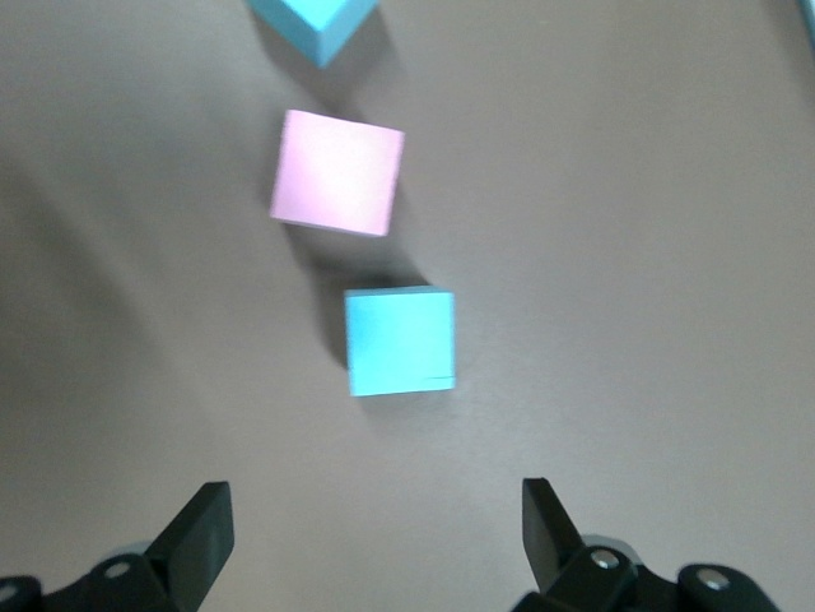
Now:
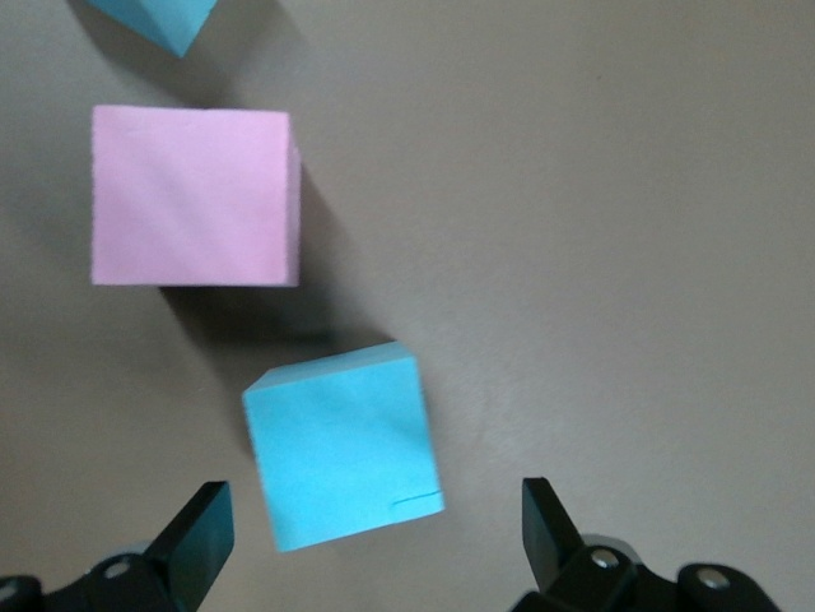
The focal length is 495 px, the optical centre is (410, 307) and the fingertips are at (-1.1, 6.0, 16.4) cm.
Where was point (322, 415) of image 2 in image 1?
[392, 318]
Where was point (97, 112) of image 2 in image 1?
[290, 113]
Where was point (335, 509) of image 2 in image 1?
[390, 375]
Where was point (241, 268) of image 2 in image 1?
[359, 221]
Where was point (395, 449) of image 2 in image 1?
[430, 347]
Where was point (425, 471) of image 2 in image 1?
[446, 363]
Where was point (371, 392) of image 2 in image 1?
[422, 310]
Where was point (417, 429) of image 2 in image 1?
[445, 337]
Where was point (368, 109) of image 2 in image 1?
[439, 124]
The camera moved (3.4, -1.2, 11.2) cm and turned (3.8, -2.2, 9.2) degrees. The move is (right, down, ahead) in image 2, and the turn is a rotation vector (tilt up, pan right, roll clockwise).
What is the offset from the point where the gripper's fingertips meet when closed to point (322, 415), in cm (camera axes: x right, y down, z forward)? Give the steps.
Same point in image 1: (392, 318)
Lens distortion: small
Without the rotation = (392, 318) rotated by (-3.8, 2.2, -9.2) degrees = (416, 352)
Shift in x = 416 − 322 = 94 px
Pixels from centre = 416 − 410 = 6 px
Depth = (focal length × move right − pixels from centre × move ahead) ÷ shift = (495 × 3.4 − 6 × 11.2) ÷ 94 = (1683 − 67.2) ÷ 94 = 1615.8 ÷ 94 = 17.2 cm
Right of the camera = (x − centre x) × depth ÷ focal length = (322 − 410) × 17.2 ÷ 495 = -3.1 cm
Down from the camera = (y − centre y) × depth ÷ focal length = (415 − 307) × 17.2 ÷ 495 = 3.8 cm
Offset = (right, down, depth) − fingertips = (-3.1, 3.8, 17.2) − (-1.1, 6.0, 16.4) = (-2.0, -2.2, 0.8) cm
Between the fingers? no
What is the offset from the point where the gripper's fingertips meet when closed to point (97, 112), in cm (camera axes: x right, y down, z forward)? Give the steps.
Same point in image 1: (290, 113)
Lens distortion: small
Without the rotation = (290, 113) rotated by (-3.8, 2.2, -9.2) degrees = (286, 171)
Shift in x = 286 − 97 = 189 px
Pixels from centre = 286 − 410 = -124 px
Depth = (focal length × move right − pixels from centre × move ahead) ÷ shift = (495 × 3.4 − (-124) × 11.2) ÷ 189 = (1683 − (-1388.8)) ÷ 189 = 3071.8 ÷ 189 = 16.3 cm
Right of the camera ≈ -10.5 cm
Down from the camera ≈ -6.5 cm
Offset = (right, down, depth) − fingertips = (-10.5, -6.5, 16.3) − (-1.1, 6.0, 16.4) = (-9.4, -12.5, -0.1) cm
Between the fingers? no
